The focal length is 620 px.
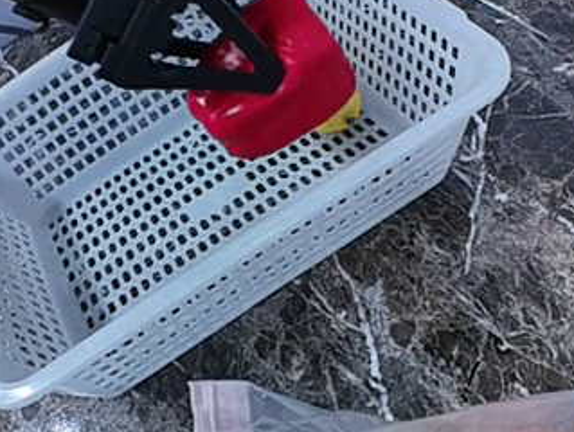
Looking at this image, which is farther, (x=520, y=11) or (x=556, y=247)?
(x=520, y=11)

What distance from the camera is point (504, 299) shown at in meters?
0.351

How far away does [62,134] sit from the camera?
1.531 ft

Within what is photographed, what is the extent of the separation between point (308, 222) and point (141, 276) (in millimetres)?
158

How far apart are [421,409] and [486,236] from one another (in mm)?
121

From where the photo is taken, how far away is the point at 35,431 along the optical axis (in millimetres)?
377

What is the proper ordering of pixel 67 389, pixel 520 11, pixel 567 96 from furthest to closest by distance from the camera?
pixel 520 11 > pixel 567 96 > pixel 67 389

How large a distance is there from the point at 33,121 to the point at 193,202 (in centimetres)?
14.6

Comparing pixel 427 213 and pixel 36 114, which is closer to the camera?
pixel 427 213

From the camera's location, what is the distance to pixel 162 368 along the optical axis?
38.2 cm

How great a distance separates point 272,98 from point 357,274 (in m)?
0.133

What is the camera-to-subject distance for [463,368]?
33.3 cm

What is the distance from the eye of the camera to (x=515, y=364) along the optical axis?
325 mm

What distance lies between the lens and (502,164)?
0.408 metres

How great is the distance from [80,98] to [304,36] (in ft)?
0.748

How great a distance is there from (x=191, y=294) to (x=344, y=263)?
5.34 inches

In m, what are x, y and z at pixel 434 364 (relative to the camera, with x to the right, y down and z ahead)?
(0.084, 0.084, 0.339)

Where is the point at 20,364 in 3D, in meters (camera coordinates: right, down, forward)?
(-0.153, 0.082, 0.324)

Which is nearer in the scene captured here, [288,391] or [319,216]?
[319,216]

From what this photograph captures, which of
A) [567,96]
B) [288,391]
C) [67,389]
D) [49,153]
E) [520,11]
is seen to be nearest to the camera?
[67,389]

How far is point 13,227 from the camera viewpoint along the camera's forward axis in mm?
450

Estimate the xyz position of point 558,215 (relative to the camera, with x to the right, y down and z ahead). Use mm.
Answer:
(176, -3, 375)

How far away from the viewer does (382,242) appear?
1.300ft
